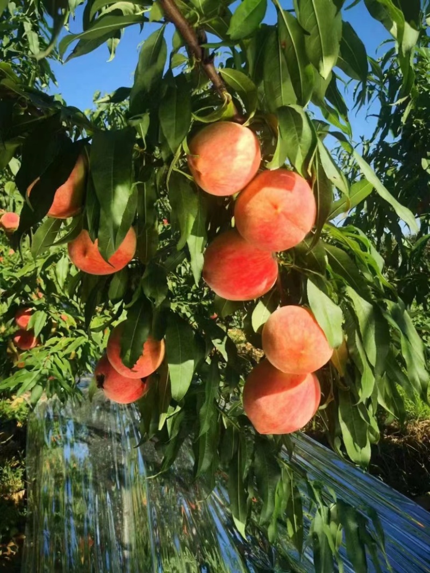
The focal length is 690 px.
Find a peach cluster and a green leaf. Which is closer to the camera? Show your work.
Peach cluster: at (257, 270), depth ≈ 72.1 cm
Green leaf: at (113, 186), depth ≈ 60.4 cm
Compare the depths: 60.4 < 72.1
Answer: green leaf
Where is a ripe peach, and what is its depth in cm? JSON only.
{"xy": [276, 210], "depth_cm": 64.9}
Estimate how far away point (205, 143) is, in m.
0.65
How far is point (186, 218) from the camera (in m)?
0.67
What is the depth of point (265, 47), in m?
0.61
